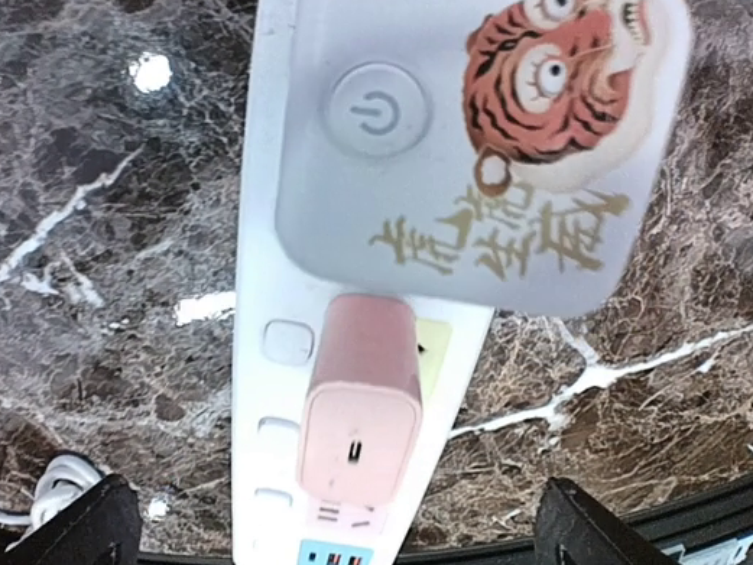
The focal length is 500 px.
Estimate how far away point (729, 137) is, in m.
0.135
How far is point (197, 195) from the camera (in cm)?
16.6
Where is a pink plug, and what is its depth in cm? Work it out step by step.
Pixel: (362, 413)
Edge pixels: (309, 391), (421, 410)
Size in pixels = √((421 − 309)² + (410 − 391)²) = 114 px
Actual size ≈ 2.5 cm
Distance from the camera = focal length × actual size / size in pixels = 500 × 2.5 / 114 = 11.0 cm
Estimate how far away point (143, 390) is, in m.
0.211
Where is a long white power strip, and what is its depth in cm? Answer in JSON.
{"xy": [288, 536], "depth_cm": 20.0}
